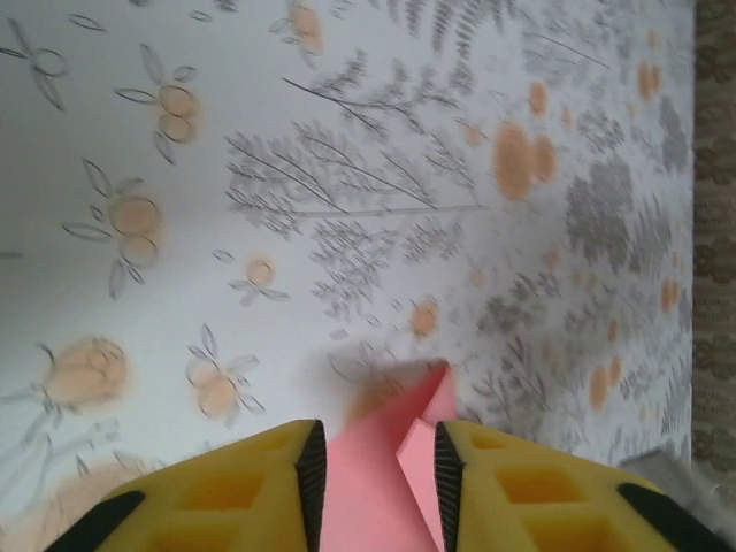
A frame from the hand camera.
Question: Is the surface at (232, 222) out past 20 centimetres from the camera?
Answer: No.

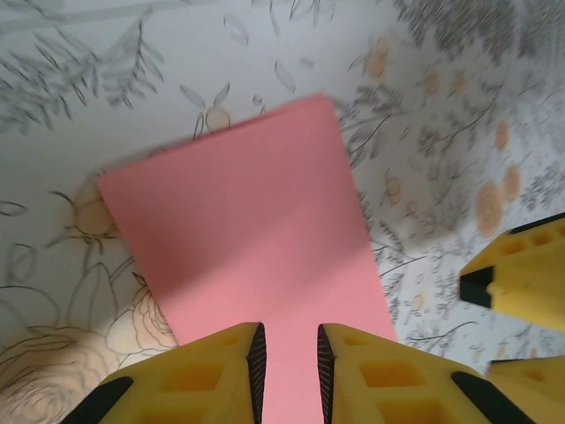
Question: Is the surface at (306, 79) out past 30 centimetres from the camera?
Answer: No.

